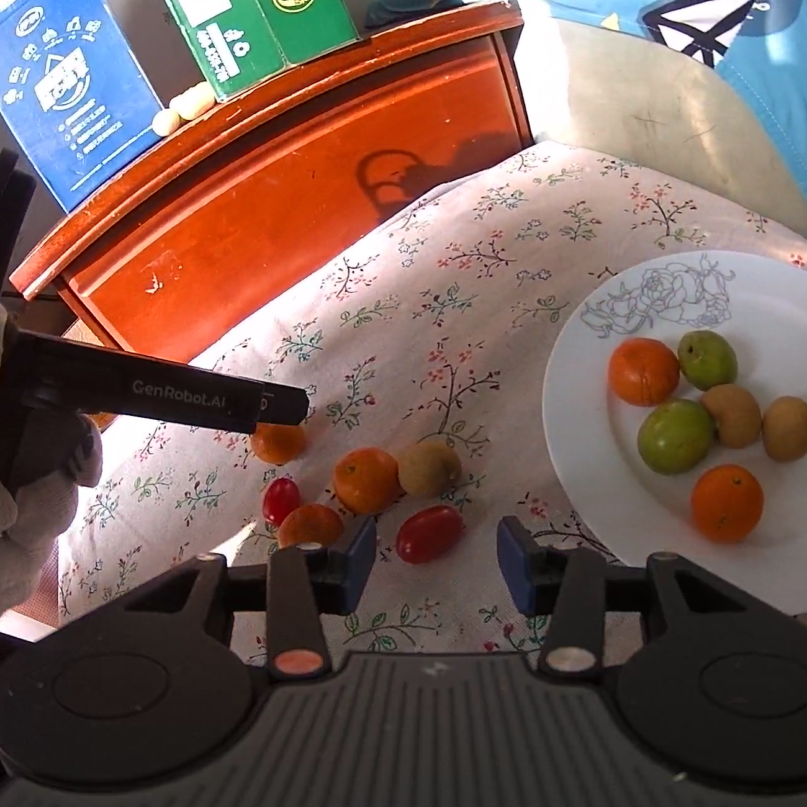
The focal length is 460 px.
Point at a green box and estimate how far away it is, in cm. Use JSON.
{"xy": [241, 43], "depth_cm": 22.8}
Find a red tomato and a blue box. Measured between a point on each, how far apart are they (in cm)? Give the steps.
Red tomato: at (428, 533), depth ≈ 19.1 cm
Blue box: at (103, 90), depth ≈ 25.6 cm
Difference across the image ≈ 45.4 cm
Depth difference = 25.6 - 19.1 = 6.5 cm
Total distance = √(difference across the image² + depth difference²) = √(45.4² + 6.5²) = 45.9 cm
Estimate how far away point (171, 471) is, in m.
0.292
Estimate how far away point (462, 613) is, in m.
0.180
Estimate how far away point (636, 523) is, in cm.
16.7
